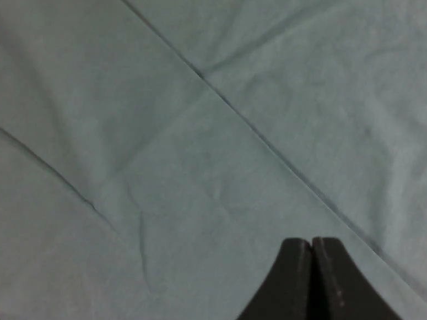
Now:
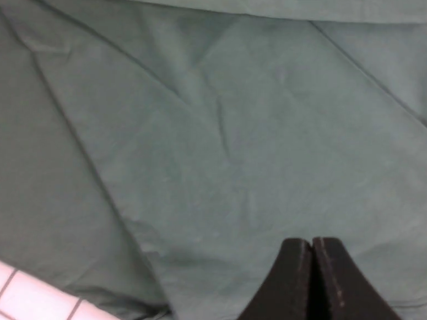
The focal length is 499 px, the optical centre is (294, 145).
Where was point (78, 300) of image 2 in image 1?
out of view
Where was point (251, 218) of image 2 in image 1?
out of view
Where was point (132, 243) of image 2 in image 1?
out of view
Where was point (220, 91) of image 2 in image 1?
[144, 205]
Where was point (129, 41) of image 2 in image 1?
[41, 144]
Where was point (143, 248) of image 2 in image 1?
out of view
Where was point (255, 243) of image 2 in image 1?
out of view
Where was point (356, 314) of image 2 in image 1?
on the gripper
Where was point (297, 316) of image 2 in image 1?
on the gripper
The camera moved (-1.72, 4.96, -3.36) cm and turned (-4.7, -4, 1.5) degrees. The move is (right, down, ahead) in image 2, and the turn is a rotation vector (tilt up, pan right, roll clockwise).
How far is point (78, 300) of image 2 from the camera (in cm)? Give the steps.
Match in image 1: out of view, so can't triangulate
Depth ≈ 33.2 cm
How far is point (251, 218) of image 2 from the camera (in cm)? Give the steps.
Match in image 1: out of view, so can't triangulate
Depth ≈ 33.2 cm
